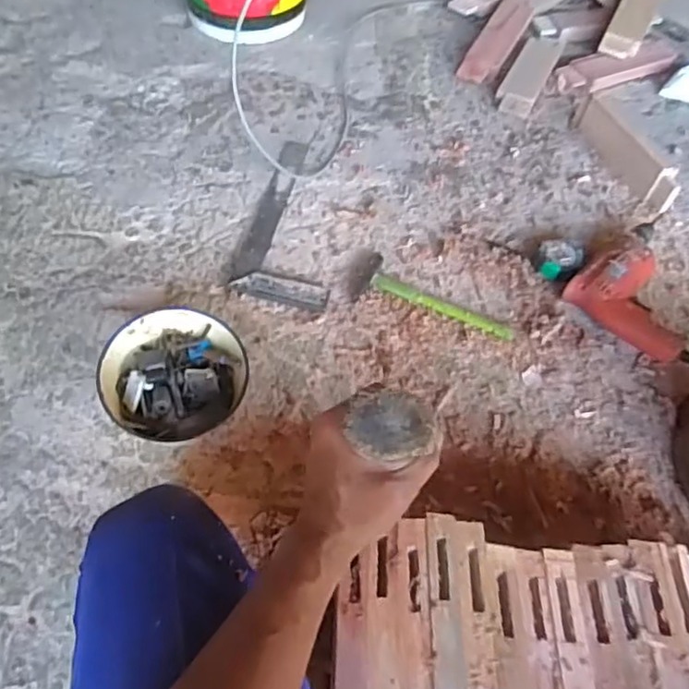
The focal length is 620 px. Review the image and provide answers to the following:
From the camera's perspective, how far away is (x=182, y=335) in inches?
32.22

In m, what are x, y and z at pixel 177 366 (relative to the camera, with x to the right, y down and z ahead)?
(-0.220, 0.028, 0.787)

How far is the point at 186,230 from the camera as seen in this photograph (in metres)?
0.988

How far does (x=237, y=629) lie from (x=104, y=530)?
0.488ft

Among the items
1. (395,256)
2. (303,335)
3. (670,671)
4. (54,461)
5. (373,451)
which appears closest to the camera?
(373,451)

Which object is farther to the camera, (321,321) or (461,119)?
(461,119)

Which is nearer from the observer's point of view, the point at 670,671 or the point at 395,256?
the point at 670,671

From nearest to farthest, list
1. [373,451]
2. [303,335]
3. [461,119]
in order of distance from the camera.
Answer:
[373,451]
[303,335]
[461,119]

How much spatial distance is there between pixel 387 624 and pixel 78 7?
4.707ft

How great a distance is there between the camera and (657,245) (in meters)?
1.068

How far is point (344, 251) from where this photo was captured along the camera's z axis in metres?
0.991

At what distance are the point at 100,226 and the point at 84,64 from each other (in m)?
0.471

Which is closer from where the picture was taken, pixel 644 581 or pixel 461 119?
pixel 644 581

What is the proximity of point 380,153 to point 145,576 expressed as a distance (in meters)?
0.878

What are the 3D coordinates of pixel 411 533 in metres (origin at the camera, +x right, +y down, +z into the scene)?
(0.062, 0.187, 0.639)

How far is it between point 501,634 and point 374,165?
772 millimetres

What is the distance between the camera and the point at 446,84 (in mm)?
1264

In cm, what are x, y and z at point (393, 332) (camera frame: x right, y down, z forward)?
(6.7, -2.0, 92.3)

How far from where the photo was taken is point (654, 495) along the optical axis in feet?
2.769

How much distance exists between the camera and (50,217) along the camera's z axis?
96.4cm

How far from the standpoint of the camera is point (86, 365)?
82.9cm

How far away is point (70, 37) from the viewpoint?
125.6 cm

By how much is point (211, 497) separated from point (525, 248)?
0.639 meters
